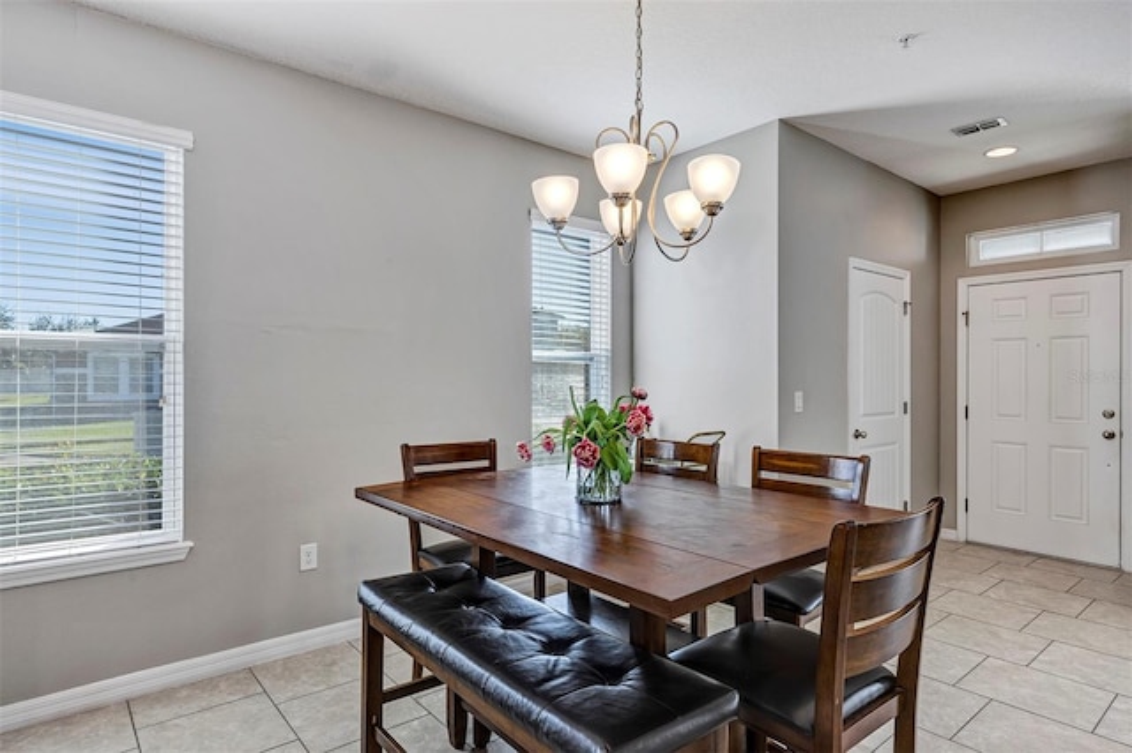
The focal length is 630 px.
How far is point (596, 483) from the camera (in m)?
2.094
